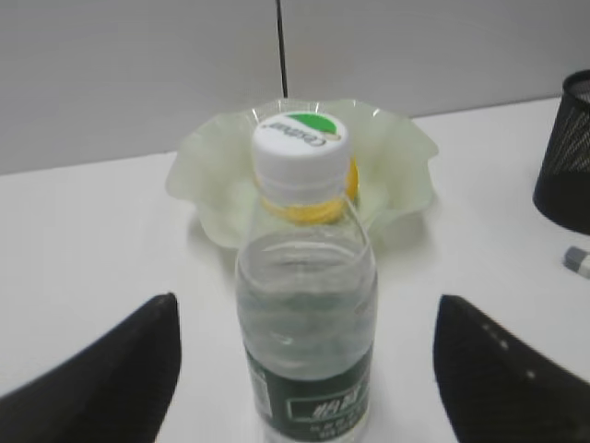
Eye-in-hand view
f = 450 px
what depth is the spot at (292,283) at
~6 inches

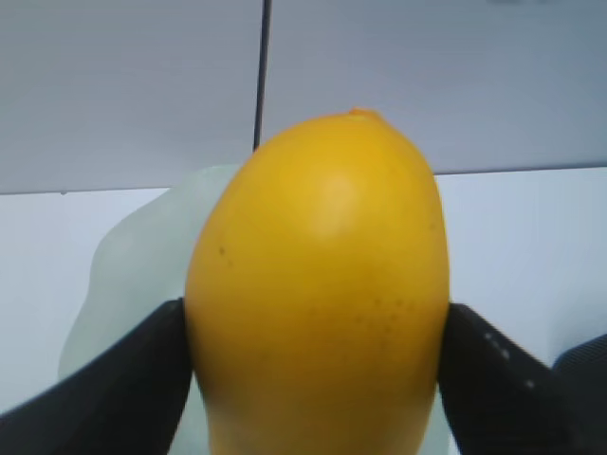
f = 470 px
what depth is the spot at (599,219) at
~15 inches

